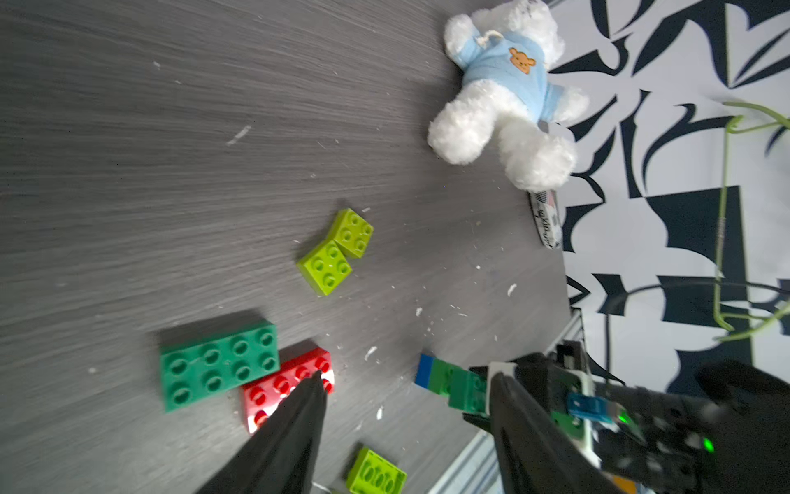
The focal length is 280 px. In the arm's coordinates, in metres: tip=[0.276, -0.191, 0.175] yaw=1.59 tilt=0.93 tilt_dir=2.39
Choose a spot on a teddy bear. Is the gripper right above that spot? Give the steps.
Teddy bear: pixel (465, 128)
Spot straight below the gripper: (402, 394)
Offset right in the image ≈ 0.174 m
Offset up in the image ≈ 0.190 m
Image right, in the arm's axes = (cos(yaw), sin(yaw)) = (cos(1.59), sin(1.59)) = (-0.019, 1.000)
Image up, in the arm's axes = (-sin(yaw), cos(yaw)) = (-1.000, -0.019)
Move = offset right × image right + offset up × image up = 0.174 × (-0.019, 1.000) + 0.190 × (-1.000, -0.019) = (-0.193, 0.170) m
New position = tip + move = (0.276, -0.191) + (-0.193, 0.170) = (0.083, -0.021) m
Distance to move = √((-0.193)² + 0.170²) = 0.257 m
Lined up (within 0.02 m)? 0.257 ≥ 0.02, so no
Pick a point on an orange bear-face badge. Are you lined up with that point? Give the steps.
Orange bear-face badge: pixel (522, 60)
Spot straight below the gripper: (402, 394)
Offset right in the image ≈ 0.273 m
Offset up in the image ≈ 0.306 m
Image right, in the arm's axes = (cos(yaw), sin(yaw)) = (cos(1.59), sin(1.59)) = (-0.019, 1.000)
Image up, in the arm's axes = (-sin(yaw), cos(yaw)) = (-1.000, -0.019)
Move = offset right × image right + offset up × image up = 0.273 × (-0.019, 1.000) + 0.306 × (-1.000, -0.019) = (-0.311, 0.267) m
New position = tip + move = (0.276, -0.191) + (-0.311, 0.267) = (-0.035, 0.076) m
Distance to move = √((-0.311)² + 0.267²) = 0.410 m
Lined up (within 0.02 m)? 0.410 ≥ 0.02, so no
